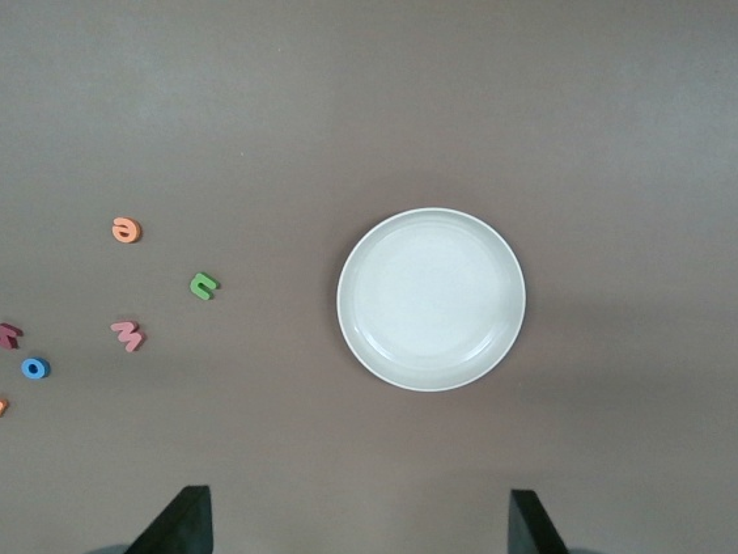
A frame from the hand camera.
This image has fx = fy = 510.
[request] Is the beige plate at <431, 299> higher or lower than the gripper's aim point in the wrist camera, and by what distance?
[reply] Up: 33 millimetres
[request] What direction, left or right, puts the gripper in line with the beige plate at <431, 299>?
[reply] Right
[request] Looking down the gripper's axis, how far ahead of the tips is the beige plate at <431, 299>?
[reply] 394 millimetres
